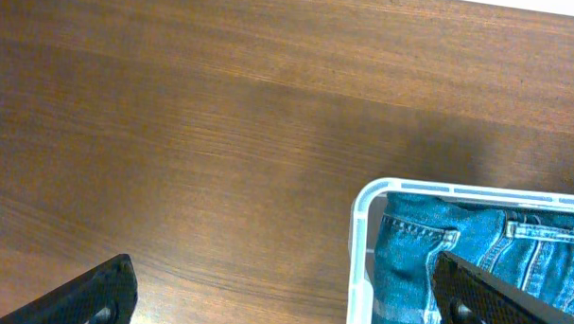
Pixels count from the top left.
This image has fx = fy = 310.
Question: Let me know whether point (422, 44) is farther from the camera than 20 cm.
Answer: yes

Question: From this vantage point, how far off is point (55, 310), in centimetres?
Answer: 6.4 cm

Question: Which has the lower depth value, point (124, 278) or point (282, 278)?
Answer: point (124, 278)

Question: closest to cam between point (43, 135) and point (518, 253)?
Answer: point (518, 253)

